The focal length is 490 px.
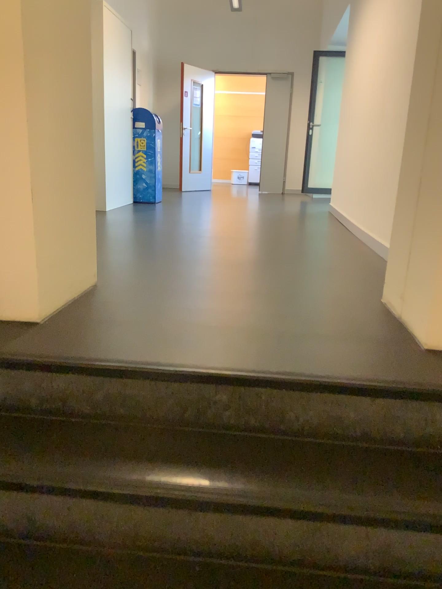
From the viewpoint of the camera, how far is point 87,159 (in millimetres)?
1981

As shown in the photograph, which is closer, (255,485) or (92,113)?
(255,485)

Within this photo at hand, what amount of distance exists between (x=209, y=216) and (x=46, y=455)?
11.9 ft

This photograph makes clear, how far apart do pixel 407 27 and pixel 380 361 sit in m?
2.74

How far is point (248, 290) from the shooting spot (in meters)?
2.11

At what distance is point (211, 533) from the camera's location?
1.09 metres

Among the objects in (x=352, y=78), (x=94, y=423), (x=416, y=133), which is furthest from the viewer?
(x=352, y=78)

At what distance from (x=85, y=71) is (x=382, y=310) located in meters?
1.45

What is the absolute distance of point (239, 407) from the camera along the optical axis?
4.30 feet

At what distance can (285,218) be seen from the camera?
4.69m

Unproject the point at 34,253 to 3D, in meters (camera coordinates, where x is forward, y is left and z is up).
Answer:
(1.58, 0.60, 0.11)

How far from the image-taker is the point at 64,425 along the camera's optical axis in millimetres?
1301

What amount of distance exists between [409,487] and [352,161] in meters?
3.15

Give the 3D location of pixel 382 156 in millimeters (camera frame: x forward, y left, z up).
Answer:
(3420, -1132, 919)

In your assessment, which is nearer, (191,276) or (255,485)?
(255,485)

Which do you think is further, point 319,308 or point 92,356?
point 319,308

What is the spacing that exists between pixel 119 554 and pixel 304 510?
43 centimetres

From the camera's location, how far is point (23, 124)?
147 centimetres

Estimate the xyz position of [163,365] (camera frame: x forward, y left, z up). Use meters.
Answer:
(1.32, 0.15, -0.21)

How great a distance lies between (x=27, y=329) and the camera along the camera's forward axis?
1537 millimetres

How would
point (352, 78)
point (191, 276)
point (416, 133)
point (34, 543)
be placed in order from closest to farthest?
point (34, 543) < point (416, 133) < point (191, 276) < point (352, 78)

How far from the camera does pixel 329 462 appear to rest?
3.96 ft

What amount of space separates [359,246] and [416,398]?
87.9 inches
